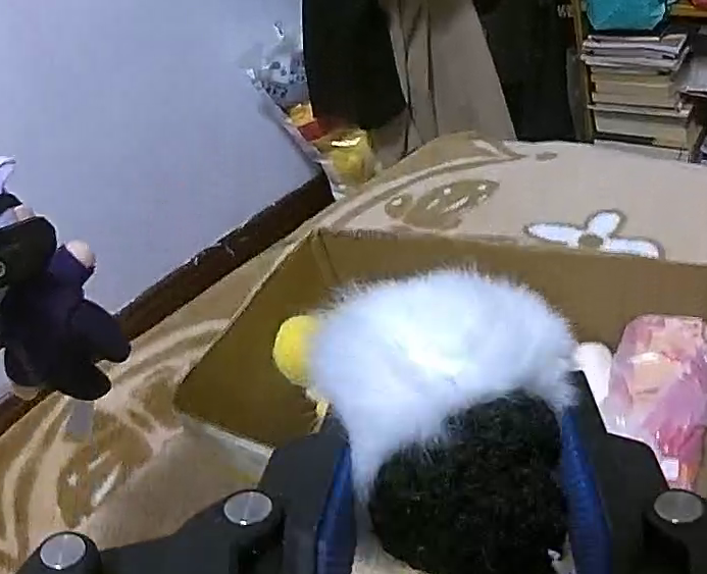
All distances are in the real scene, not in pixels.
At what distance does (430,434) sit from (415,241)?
0.249 metres

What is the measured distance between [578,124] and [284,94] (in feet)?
2.016

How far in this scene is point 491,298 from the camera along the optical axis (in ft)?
0.346

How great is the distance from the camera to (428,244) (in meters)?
0.335

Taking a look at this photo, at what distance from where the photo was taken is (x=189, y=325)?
21.95 inches

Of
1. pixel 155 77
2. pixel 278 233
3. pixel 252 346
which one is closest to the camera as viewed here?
pixel 252 346

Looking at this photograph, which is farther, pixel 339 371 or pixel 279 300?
pixel 279 300

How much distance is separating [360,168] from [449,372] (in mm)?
1249

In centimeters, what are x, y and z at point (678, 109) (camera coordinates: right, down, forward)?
(60.0, -32.7, 102.5)

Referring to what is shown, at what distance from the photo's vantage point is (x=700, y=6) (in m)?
0.887

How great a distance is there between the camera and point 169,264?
1358mm

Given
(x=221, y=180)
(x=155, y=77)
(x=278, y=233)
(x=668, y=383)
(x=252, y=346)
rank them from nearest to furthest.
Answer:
(x=668, y=383) → (x=252, y=346) → (x=155, y=77) → (x=221, y=180) → (x=278, y=233)

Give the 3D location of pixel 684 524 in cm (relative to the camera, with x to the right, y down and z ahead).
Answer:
(3.9, 3.0, 6.5)

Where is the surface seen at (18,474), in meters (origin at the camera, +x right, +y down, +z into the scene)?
(-0.280, 0.157, 0.452)

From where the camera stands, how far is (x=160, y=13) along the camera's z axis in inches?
44.99

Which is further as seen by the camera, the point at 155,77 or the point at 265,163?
the point at 265,163

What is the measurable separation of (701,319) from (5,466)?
52.0 centimetres

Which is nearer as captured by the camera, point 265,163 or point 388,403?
point 388,403

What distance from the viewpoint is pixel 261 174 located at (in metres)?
1.429

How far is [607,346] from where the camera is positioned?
0.316 m

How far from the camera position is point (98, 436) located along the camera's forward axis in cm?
45.8

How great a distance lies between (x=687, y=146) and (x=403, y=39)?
0.594 metres

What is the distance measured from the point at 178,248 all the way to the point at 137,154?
0.234 meters
